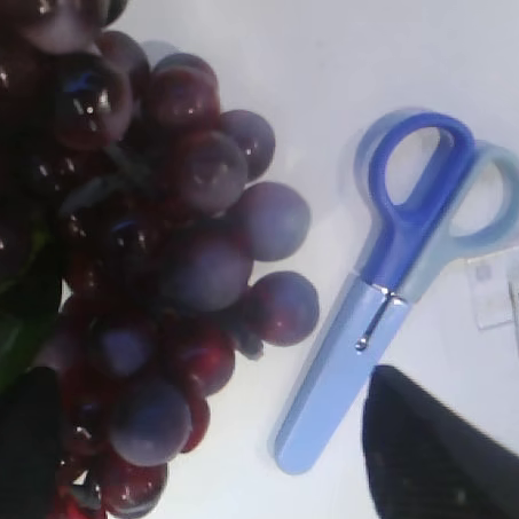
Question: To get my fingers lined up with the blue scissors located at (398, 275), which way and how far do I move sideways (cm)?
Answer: 5.8 cm right.

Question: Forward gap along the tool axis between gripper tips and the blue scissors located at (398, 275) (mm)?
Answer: 60 mm.

